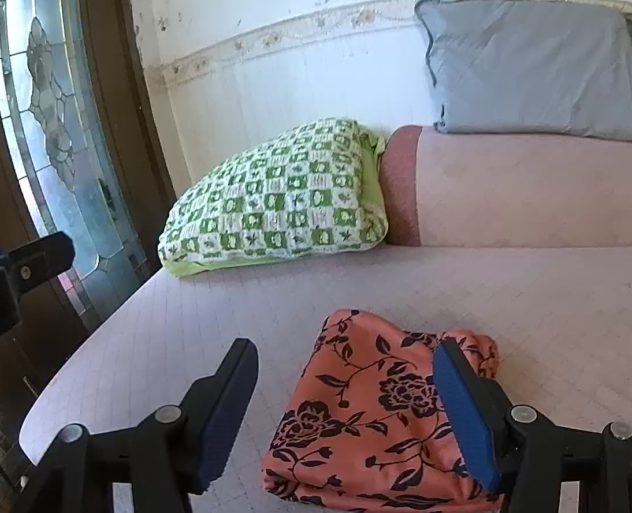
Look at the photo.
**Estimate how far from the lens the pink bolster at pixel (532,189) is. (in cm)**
62.3 cm

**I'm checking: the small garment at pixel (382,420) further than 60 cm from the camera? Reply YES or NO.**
NO

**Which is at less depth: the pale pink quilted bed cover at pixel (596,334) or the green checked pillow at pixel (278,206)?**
the pale pink quilted bed cover

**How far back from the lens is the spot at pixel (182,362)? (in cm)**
52.0 cm

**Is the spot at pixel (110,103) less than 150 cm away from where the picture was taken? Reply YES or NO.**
YES

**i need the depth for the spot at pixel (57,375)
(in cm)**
52.4 cm

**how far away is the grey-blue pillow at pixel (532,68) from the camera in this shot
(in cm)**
61.8 cm

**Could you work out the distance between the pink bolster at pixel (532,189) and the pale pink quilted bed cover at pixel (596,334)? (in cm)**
35.0 cm

